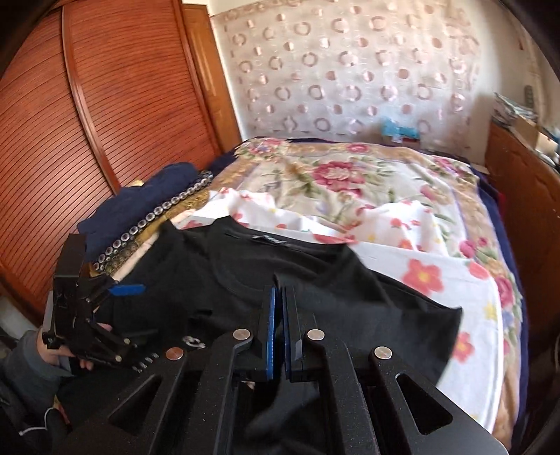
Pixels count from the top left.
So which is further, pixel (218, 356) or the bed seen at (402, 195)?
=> The bed seen at (402, 195)
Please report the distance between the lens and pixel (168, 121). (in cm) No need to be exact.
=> 88 cm
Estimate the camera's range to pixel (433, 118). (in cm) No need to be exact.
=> 118 cm
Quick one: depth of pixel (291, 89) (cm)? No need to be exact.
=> 156 cm
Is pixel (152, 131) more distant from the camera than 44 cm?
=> Yes
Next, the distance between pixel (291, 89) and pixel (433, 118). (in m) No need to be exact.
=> 1.21 m
